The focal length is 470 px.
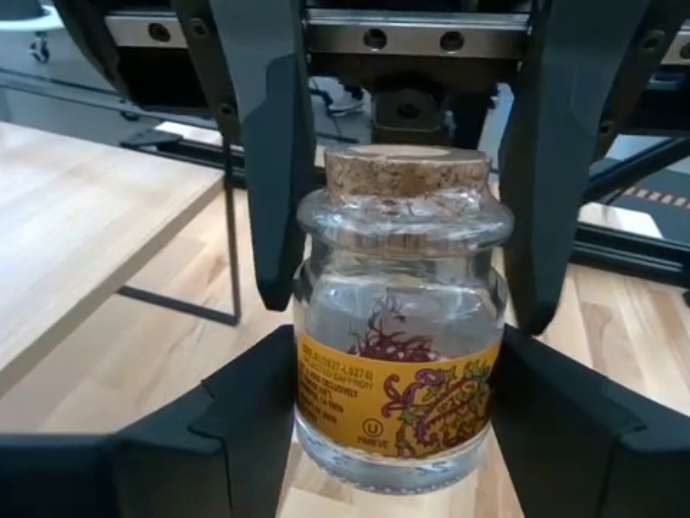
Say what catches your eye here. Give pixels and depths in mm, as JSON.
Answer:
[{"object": "cork lid", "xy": [407, 173], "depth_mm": 73}]

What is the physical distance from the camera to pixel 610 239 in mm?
577

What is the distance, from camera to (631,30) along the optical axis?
0.091 metres

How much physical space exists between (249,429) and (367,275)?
0.030 metres

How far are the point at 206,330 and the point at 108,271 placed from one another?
0.603ft

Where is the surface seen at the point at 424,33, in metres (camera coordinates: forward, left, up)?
(0.119, -0.020, 0.057)

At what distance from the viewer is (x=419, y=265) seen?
75 mm

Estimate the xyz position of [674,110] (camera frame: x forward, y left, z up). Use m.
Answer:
(0.136, -0.098, 0.044)

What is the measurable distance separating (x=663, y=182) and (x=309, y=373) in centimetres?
306.3

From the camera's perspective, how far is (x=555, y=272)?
7.8cm

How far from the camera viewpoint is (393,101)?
14.4cm

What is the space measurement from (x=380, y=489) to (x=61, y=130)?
2.687 meters

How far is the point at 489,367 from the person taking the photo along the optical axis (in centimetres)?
8.4

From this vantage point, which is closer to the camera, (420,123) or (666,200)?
(420,123)

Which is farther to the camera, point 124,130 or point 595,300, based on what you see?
point 124,130

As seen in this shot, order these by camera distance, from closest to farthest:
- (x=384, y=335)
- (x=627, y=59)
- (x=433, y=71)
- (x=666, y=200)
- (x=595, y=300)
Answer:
(x=384, y=335) < (x=627, y=59) < (x=433, y=71) < (x=595, y=300) < (x=666, y=200)

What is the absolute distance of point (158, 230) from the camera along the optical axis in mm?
263

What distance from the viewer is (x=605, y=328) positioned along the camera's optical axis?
459 mm
